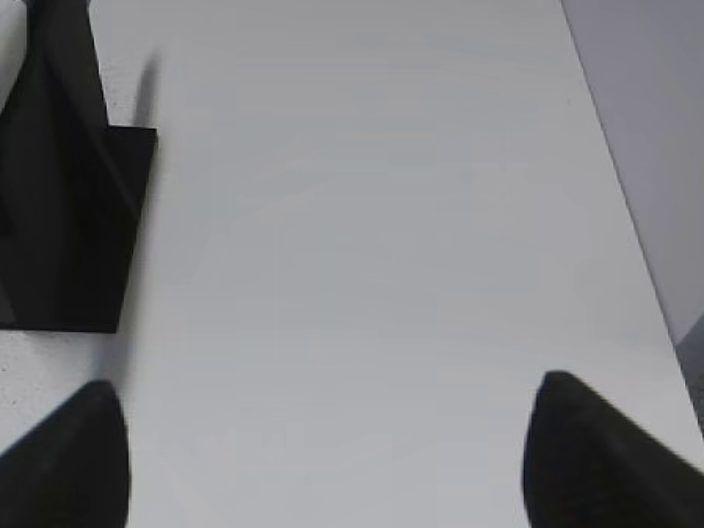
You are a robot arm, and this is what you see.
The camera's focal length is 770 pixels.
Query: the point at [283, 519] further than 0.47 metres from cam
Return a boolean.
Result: False
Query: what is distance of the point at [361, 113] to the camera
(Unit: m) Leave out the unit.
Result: 0.541
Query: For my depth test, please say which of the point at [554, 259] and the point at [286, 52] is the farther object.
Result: point at [286, 52]
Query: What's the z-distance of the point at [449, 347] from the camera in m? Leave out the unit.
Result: 0.427
